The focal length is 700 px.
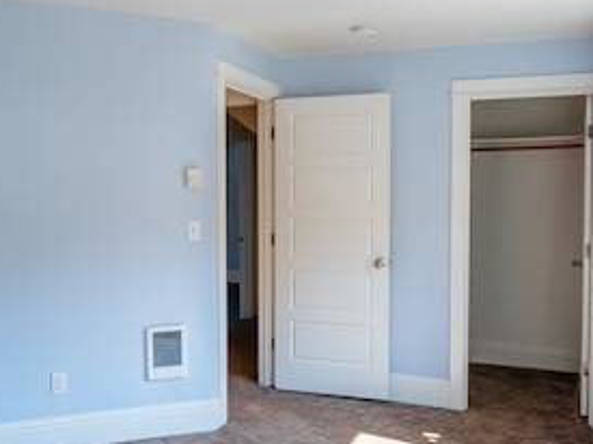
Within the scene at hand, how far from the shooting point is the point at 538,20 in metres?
3.85

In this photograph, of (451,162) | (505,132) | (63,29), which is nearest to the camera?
(63,29)

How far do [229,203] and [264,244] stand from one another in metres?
3.39

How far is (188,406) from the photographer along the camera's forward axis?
13.1 feet

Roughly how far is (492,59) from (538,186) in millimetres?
1536

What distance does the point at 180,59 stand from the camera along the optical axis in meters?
3.94

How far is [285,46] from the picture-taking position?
456 centimetres

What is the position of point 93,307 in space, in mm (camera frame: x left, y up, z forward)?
(1093, -461, 3783)

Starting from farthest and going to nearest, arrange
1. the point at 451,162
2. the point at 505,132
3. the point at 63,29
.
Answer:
the point at 505,132 > the point at 451,162 > the point at 63,29

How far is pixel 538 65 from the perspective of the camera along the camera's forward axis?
4.28 metres

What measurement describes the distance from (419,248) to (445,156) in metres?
0.62

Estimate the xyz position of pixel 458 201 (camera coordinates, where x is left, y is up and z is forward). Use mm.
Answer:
(-1024, 128, 4444)

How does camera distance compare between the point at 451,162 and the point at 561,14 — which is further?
the point at 451,162

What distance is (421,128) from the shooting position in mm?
4508

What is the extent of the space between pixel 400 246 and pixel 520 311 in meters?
1.64

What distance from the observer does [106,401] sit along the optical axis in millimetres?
3837

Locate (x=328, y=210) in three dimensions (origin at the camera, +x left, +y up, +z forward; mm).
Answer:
(-216, 77, 4669)

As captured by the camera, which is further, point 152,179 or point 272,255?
point 272,255

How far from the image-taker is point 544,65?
427cm

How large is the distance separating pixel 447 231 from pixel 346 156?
815 millimetres

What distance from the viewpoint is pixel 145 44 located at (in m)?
3.87

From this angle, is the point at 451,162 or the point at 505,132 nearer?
the point at 451,162

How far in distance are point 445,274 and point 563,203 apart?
5.15 feet
